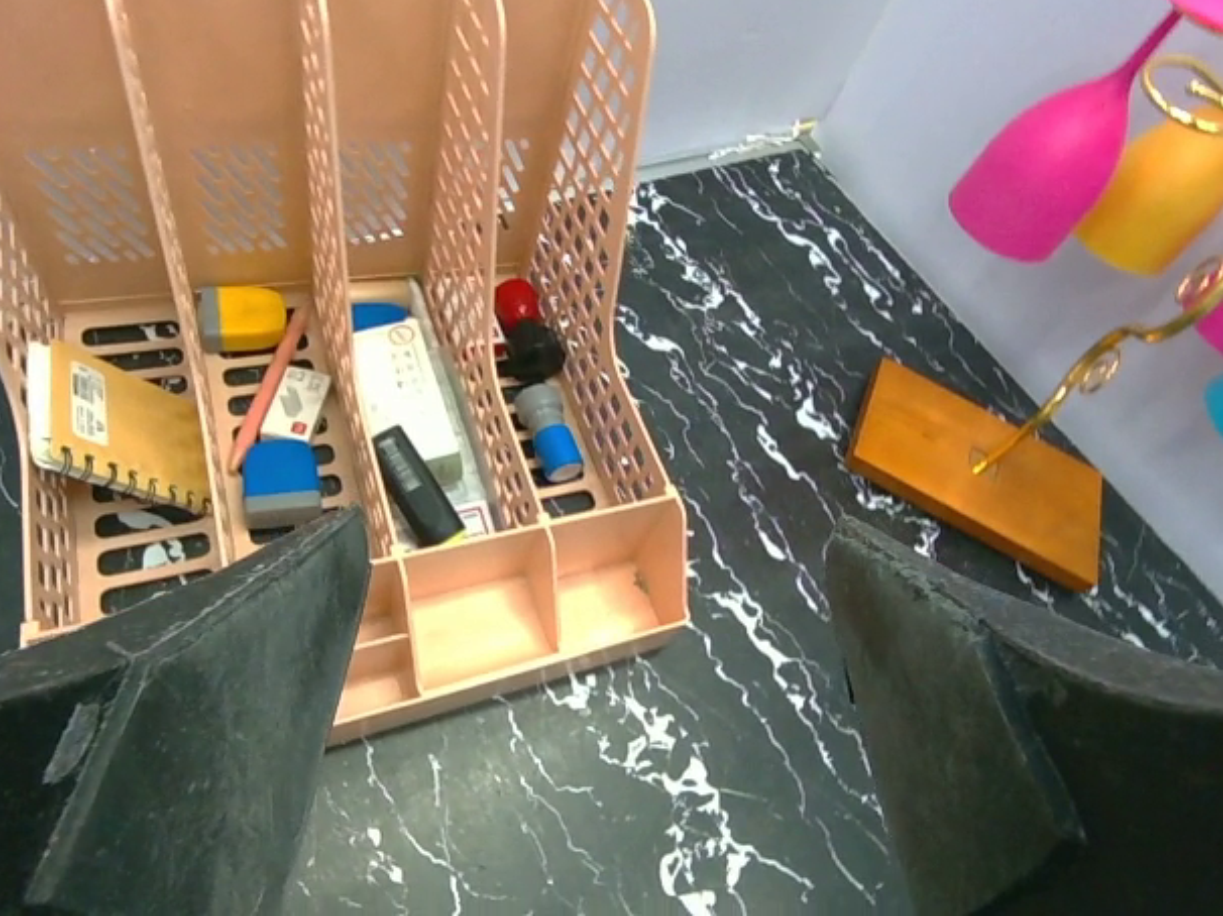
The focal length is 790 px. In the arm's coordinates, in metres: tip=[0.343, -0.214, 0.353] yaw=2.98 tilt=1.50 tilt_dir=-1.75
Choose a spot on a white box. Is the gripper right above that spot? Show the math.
White box: pixel (291, 416)
Spot straight below the gripper: (424, 833)
Gap right in the picture: about -0.117 m
Gap up in the picture: about 0.230 m
Picture right, in the arm's axes = (cos(yaw), sin(yaw)) = (cos(2.98), sin(2.98)) = (-0.987, 0.161)
Picture up, in the arm's axes = (-sin(yaw), cos(yaw)) = (-0.161, -0.987)
Move = gap right * picture right + gap up * picture up = -0.117 * (-0.987, 0.161) + 0.230 * (-0.161, -0.987) = (0.078, -0.246) m
New position = tip + move = (0.343, -0.214) + (0.078, -0.246) = (0.421, -0.460) m
Length of the move = sqrt(0.078^2 + (-0.246)^2) = 0.258 m
Lined up (within 0.02 m)? 0.258 >= 0.02, so no
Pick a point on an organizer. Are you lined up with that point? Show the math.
Organizer: pixel (331, 128)
Spot straight below the gripper: (424, 833)
Gap right in the picture: about -0.098 m
Gap up in the picture: about 0.254 m
Picture right, in the arm's axes = (cos(yaw), sin(yaw)) = (cos(2.98), sin(2.98)) = (-0.987, 0.161)
Picture up, in the arm's axes = (-sin(yaw), cos(yaw)) = (-0.161, -0.987)
Move = gap right * picture right + gap up * picture up = -0.098 * (-0.987, 0.161) + 0.254 * (-0.161, -0.987) = (0.056, -0.266) m
New position = tip + move = (0.343, -0.214) + (0.056, -0.266) = (0.399, -0.480) m
Length of the move = sqrt(0.056^2 + (-0.266)^2) = 0.272 m
Lined up (within 0.02 m)? 0.272 >= 0.02, so no
